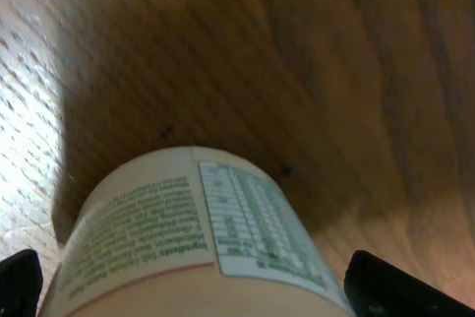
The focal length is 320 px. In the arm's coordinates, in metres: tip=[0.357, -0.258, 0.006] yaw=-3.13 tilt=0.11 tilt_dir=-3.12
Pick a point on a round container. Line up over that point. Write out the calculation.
Round container: at (193, 259)
Going straight down, the gripper lands at: (182, 236)
Error right in the picture ≈ -0.002 m
Error up in the picture ≈ 0.029 m (measured parallel to the ground, though from here the point appears below the landing spot)
Picture right, in the arm's axes = (cos(yaw), sin(yaw)) = (cos(-3.13), sin(-3.13)) = (-1.000, -0.012)
Picture up, in the arm's axes = (-sin(yaw), cos(yaw)) = (0.012, -1.000)
Move = error right * picture right + error up * picture up = -0.002 * (-1.000, -0.012) + 0.029 * (0.012, -1.000) = (0.002, -0.029) m
Target = tip + move = (0.357, -0.258) + (0.002, -0.029) = (0.359, -0.287) m
Length of the move = sqrt(0.002^2 + (-0.029)^2) = 0.029 m
Lined up already (within 0.02 m)? 0.029 >= 0.02, so no
